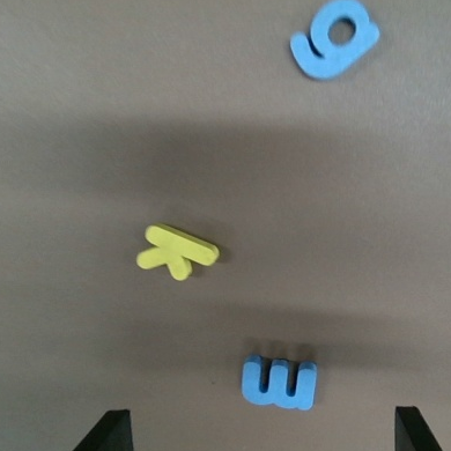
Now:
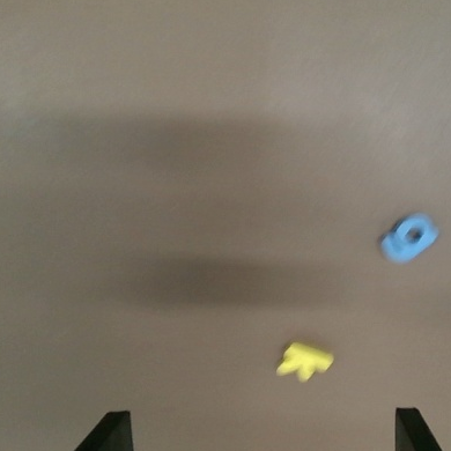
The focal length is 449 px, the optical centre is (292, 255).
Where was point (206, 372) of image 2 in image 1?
[38, 268]
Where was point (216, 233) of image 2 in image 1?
[34, 32]
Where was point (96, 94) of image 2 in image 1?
out of view
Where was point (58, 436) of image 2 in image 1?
out of view
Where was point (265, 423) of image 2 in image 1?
[130, 351]
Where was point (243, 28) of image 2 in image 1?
out of view
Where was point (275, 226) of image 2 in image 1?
[124, 20]
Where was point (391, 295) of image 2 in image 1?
[311, 144]
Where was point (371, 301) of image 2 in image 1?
[280, 153]
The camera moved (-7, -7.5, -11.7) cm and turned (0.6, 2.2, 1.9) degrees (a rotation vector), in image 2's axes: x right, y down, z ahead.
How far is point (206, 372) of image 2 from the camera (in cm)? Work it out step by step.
Match in image 1: (38, 268)
Lens distortion: small
Without the rotation = (38, 268) rotated by (-0.6, -2.2, -1.9) degrees = (15, 282)
Shift in x = 15 - 206 = -191 px
Pixels from centre = 15 - 292 = -277 px
Depth = (focal length · move right - pixels from centre · move ahead) / shift = (449 · (-7) - (-277) · (-11.7)) / (-191) = (-3143 - 3240.9) / (-191) = -6383.9 / (-191) = 33.4 cm
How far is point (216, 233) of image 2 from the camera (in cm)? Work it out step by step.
Match in image 1: (34, 32)
Lens distortion: small
Without the rotation = (34, 32) rotated by (-0.6, -2.2, -1.9) degrees = (5, 42)
Shift in x = 5 - 216 = -211 px
Pixels from centre = 5 - 292 = -287 px
Depth = (focal length · move right - pixels from centre · move ahead) / shift = (449 · (-7) - (-287) · (-11.7)) / (-211) = (-3143 - 3357.9) / (-211) = -6500.9 / (-211) = 30.8 cm
